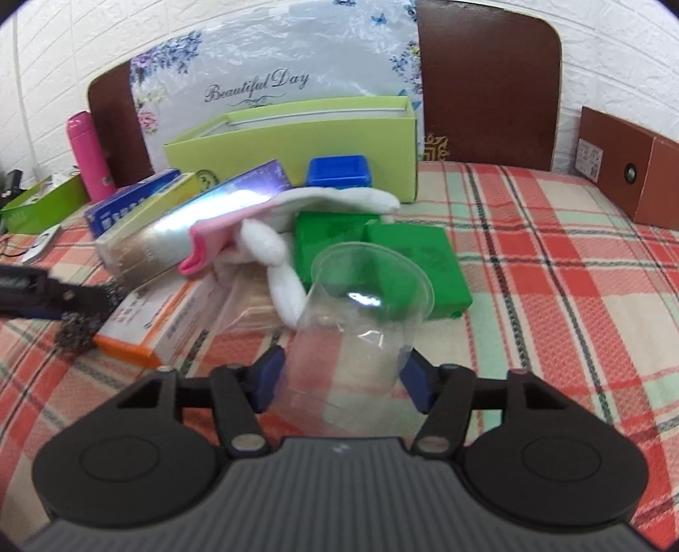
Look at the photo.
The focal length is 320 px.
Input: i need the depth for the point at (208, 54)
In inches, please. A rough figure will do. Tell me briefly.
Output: In camera coordinates, the point at (208, 54) has a depth of 14 in.
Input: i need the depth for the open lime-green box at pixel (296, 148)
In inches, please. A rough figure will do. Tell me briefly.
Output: In camera coordinates, the open lime-green box at pixel (296, 148) has a depth of 11 in.
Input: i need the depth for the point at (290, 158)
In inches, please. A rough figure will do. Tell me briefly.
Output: In camera coordinates, the point at (290, 158) has a depth of 11 in.
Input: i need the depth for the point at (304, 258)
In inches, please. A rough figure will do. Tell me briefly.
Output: In camera coordinates, the point at (304, 258) has a depth of 7 in.
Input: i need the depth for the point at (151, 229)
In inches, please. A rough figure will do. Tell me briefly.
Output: In camera coordinates, the point at (151, 229) has a depth of 8 in.
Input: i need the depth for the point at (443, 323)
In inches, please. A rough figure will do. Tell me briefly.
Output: In camera coordinates, the point at (443, 323) has a depth of 7 in.
